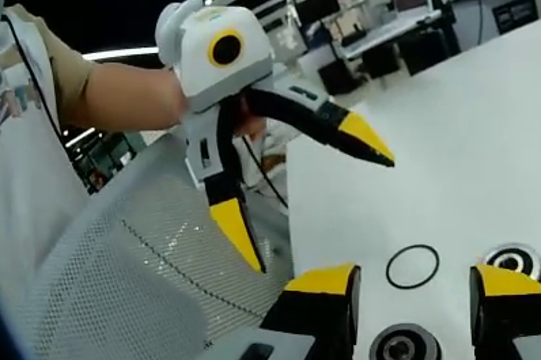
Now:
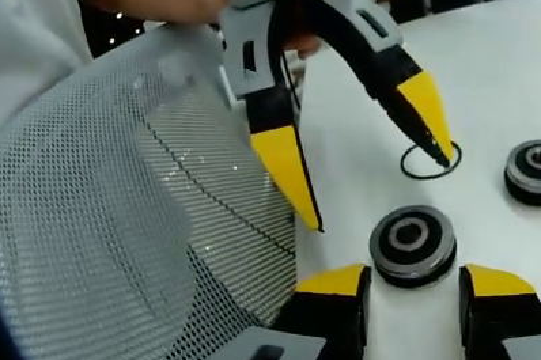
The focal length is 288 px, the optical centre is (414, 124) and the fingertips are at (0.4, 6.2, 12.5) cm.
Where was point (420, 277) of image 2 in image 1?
out of view
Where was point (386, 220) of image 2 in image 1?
[379, 339]
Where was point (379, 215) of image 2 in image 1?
[374, 334]
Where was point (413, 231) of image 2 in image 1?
[402, 349]
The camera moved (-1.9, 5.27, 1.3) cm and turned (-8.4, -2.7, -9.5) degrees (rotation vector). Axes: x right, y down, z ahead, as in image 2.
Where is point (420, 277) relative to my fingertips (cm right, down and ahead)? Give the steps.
Same point in image 1: out of view, so can't triangulate
Depth ≈ 11.4 cm
Right of the camera ≈ 0.3 cm
Down from the camera ≈ 6.8 cm
From the fingertips = (right, down, depth) − fingertips = (0.3, 6.8, 11.4) − (0.4, 6.2, 12.5) = (-0.1, 0.6, -1.1) cm
Between the fingers? yes
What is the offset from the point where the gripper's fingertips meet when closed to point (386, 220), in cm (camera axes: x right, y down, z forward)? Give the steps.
Same point in image 1: (379, 339)
Lens distortion: too large to triangulate
Depth ≈ 14.1 cm
Right of the camera ≈ -1.4 cm
Down from the camera ≈ 4.9 cm
From the fingertips = (right, down, depth) − fingertips = (-1.4, 4.9, 14.1) − (0.4, 6.2, 12.5) = (-1.8, -1.3, 1.6) cm
Between the fingers? no
